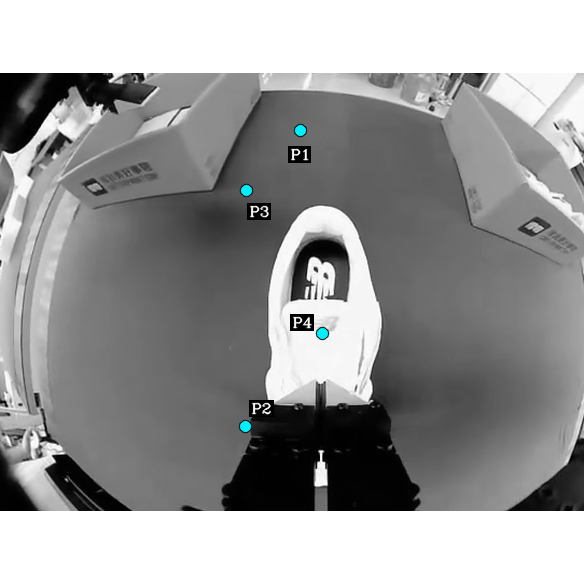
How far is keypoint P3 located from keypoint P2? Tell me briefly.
Around 324 mm.
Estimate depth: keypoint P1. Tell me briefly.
333 mm, roughly.
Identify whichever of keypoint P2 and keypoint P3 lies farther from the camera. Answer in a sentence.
Keypoint P3 is more distant.
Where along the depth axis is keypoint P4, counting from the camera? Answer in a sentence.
It's 158 mm away.
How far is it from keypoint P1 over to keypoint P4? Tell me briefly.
364 mm
